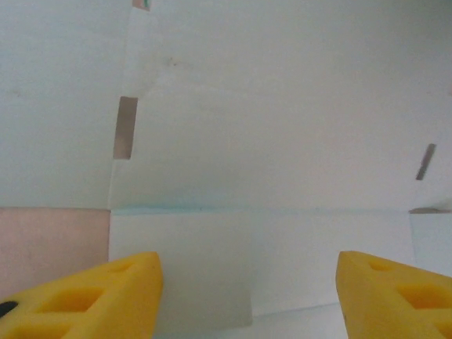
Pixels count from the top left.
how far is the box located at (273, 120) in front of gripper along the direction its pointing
4cm
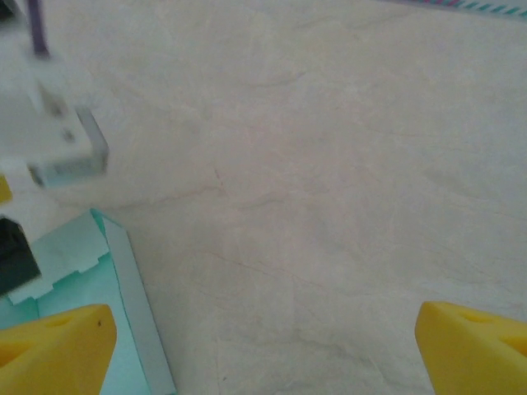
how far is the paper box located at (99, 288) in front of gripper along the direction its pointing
15cm
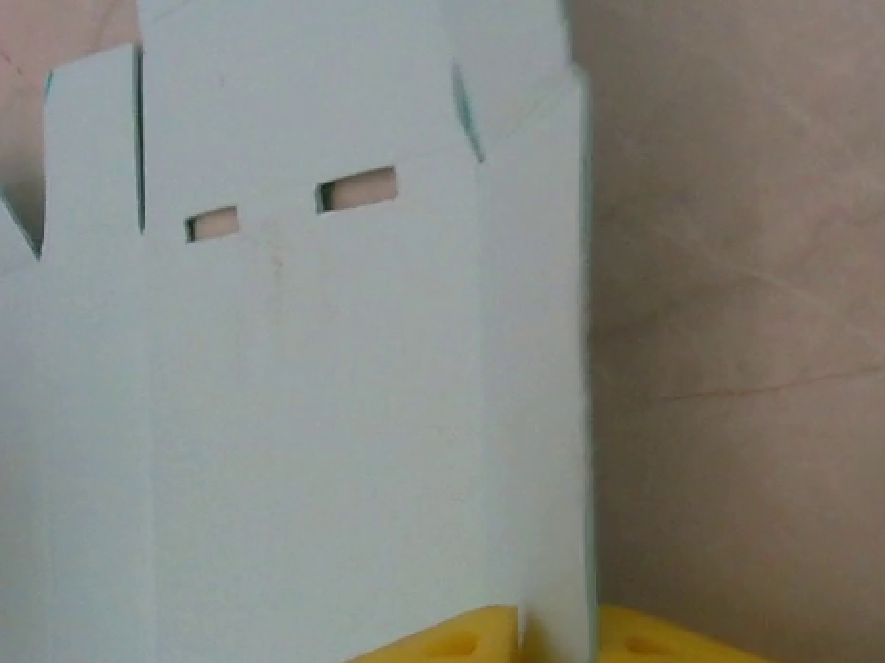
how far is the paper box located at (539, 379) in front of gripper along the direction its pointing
2cm
